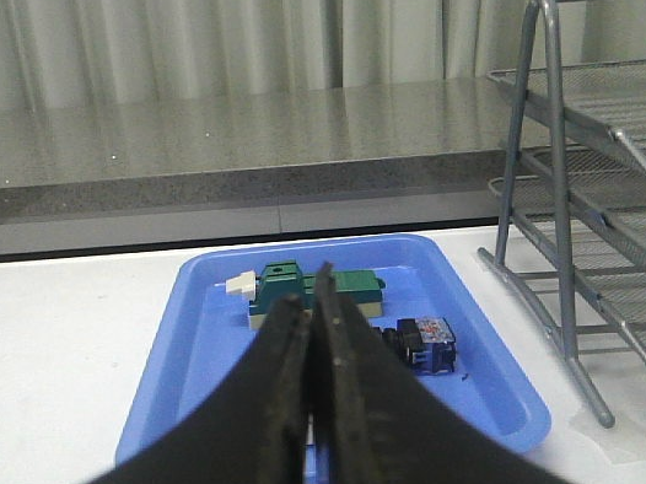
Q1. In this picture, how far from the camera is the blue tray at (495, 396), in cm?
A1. 41.9 cm.

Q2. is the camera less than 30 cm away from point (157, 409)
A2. Nope.

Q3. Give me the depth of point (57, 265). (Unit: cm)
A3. 71.3 cm.

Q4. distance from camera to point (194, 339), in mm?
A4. 531 mm.

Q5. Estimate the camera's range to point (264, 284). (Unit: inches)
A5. 20.7 in.

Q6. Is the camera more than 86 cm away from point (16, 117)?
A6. Yep.

